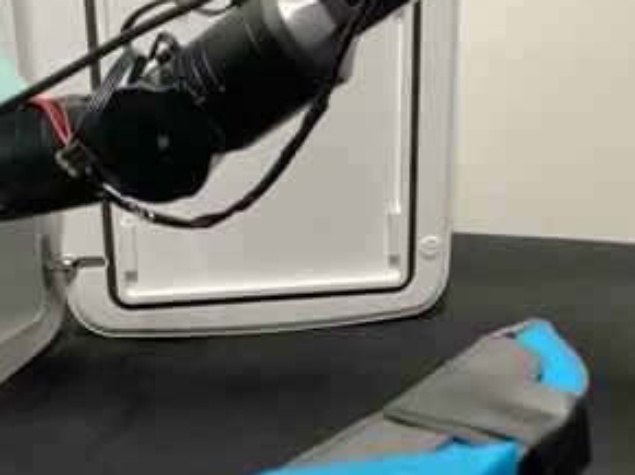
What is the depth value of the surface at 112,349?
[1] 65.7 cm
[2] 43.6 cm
1
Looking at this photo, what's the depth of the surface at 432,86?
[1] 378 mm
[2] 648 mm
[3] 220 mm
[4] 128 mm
2
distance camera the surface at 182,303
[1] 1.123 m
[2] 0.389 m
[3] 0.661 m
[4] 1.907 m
3
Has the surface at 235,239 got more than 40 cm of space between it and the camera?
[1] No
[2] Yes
2
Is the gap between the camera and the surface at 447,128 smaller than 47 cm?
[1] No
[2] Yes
1
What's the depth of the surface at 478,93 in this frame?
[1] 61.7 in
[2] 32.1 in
2
